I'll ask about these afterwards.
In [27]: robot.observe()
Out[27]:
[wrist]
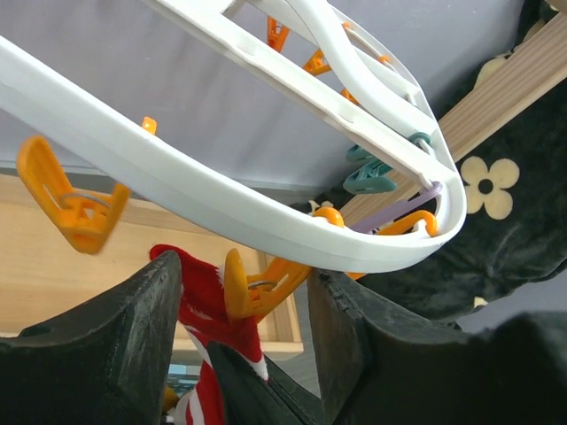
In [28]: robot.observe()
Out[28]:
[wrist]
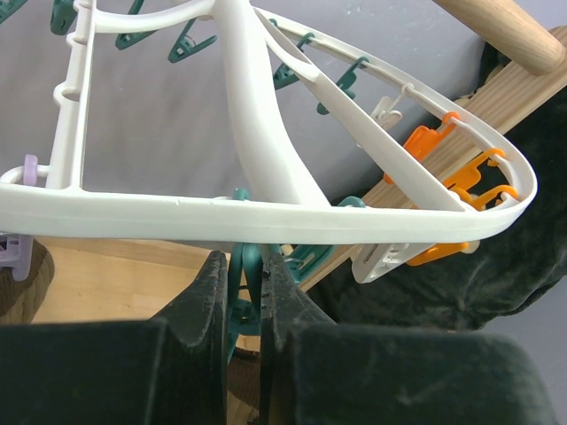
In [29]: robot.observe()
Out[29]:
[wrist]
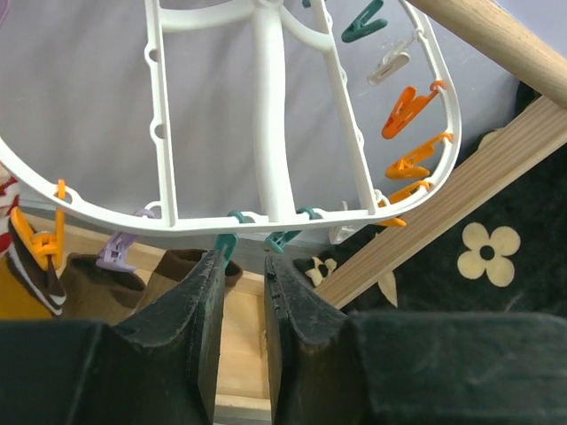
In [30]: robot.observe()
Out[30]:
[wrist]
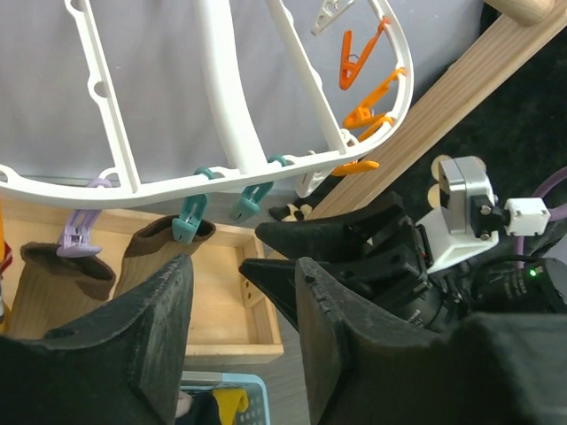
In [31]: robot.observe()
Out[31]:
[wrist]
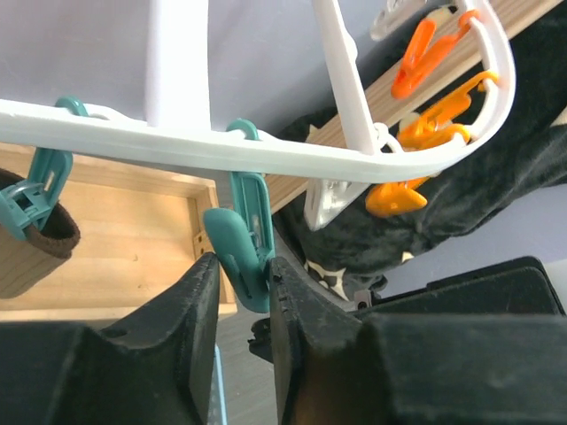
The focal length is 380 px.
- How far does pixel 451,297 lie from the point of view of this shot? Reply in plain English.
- Estimated at 16.7 cm.
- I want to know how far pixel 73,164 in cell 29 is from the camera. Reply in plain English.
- I'd estimate 58.2 cm.
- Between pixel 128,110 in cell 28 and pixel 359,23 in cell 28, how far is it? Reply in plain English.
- Roughly 36.0 cm.
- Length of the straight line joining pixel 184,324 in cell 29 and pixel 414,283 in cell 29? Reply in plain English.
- Just about 69.9 cm.
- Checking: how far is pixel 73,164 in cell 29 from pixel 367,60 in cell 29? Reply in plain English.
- The distance is about 48.6 cm.
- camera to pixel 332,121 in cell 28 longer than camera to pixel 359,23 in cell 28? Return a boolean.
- True
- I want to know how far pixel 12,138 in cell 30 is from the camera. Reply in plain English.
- 54.1 cm or so.
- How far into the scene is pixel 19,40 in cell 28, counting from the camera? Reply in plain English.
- Estimated at 41.1 cm.
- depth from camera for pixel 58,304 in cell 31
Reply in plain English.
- Approximately 45.9 cm.
